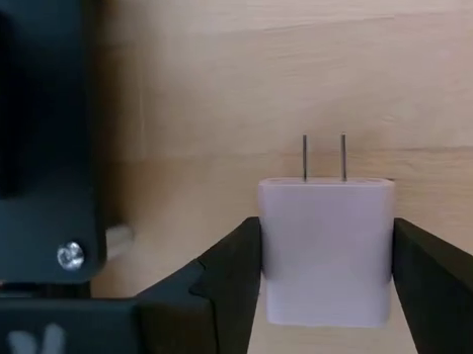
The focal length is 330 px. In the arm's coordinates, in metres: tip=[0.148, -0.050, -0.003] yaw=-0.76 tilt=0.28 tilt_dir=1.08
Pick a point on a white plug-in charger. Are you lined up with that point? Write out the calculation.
White plug-in charger: pixel (326, 215)
Going straight down, the gripper lands at: (315, 232)
Gap right in the picture ≈ 0.002 m
Gap up in the picture ≈ 0.008 m
Picture right, in the arm's axes = (cos(yaw), sin(yaw)) = (cos(-0.76), sin(-0.76)) = (0.725, -0.689)
Picture up, in the arm's axes = (-sin(yaw), cos(yaw)) = (0.689, 0.725)
Move = gap right × picture right + gap up × picture up = 0.002 × (0.725, -0.689) + 0.008 × (0.689, 0.725) = (0.007, 0.004) m
Goal = tip + move = (0.148, -0.050) + (0.007, 0.004) = (0.155, -0.046) m
Distance to move = √(0.007² + 0.004²) = 0.008 m
Lined up (within 0.02 m)? 0.008 < 0.02, so yes
